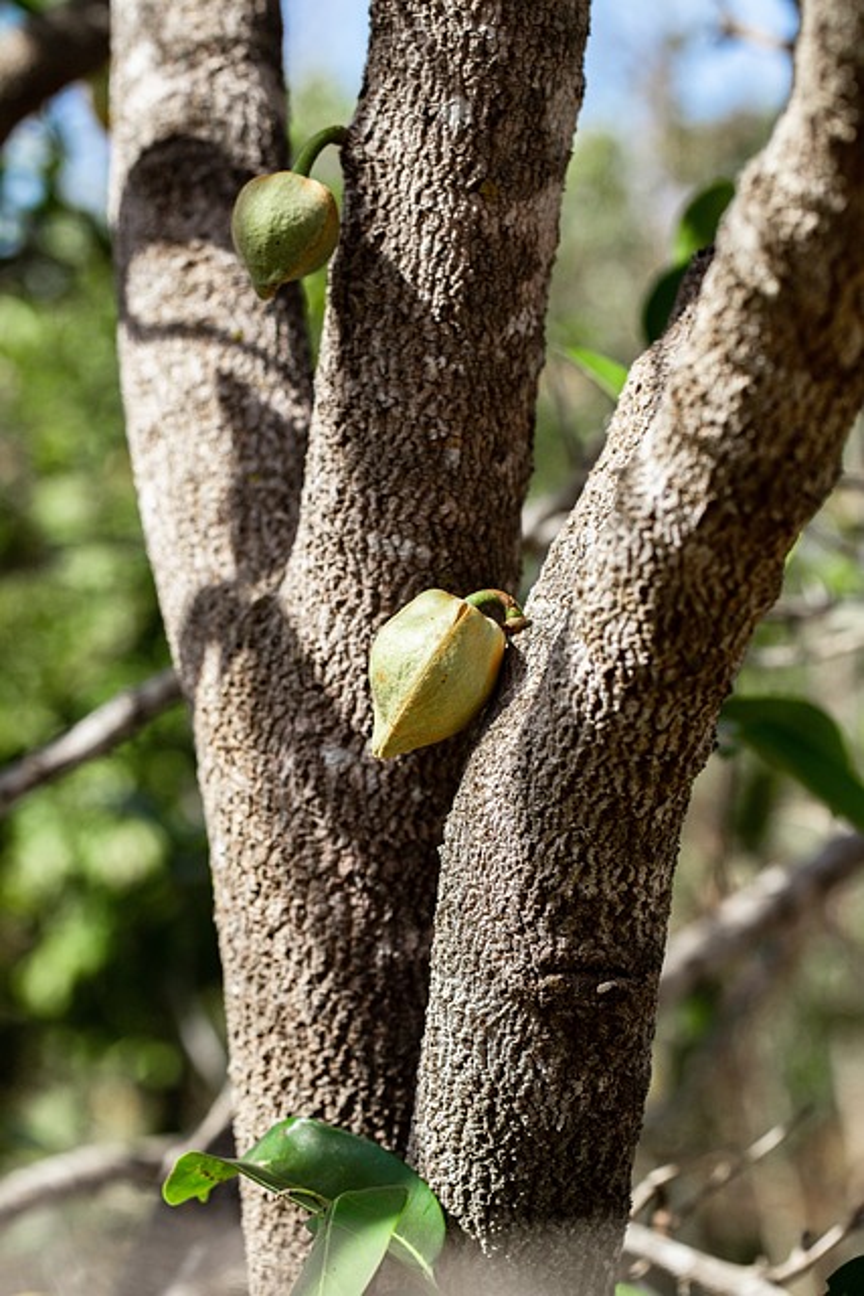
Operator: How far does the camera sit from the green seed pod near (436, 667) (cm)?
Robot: 38.6cm
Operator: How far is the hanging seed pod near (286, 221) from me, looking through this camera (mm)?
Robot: 409mm
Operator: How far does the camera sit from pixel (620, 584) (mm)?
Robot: 340mm
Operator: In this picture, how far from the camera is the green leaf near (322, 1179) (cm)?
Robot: 39.5cm
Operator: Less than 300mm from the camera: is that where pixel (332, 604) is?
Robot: No
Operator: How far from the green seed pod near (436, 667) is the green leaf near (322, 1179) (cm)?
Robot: 9.7cm
